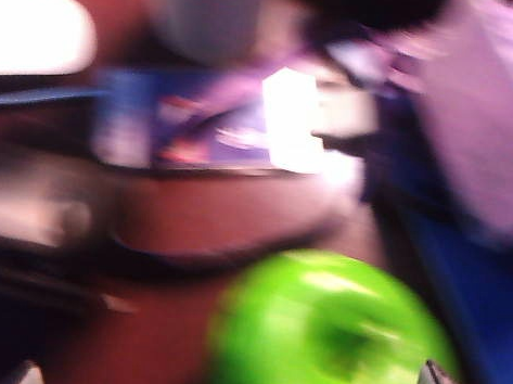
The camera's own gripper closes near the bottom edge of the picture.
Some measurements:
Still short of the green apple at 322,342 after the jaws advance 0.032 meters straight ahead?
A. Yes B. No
A. Yes
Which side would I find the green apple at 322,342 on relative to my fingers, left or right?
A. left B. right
B. right
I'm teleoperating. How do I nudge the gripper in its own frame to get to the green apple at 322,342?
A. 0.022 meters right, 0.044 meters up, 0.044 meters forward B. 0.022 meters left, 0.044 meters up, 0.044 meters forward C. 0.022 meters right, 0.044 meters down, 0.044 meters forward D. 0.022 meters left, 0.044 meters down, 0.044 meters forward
C. 0.022 meters right, 0.044 meters down, 0.044 meters forward
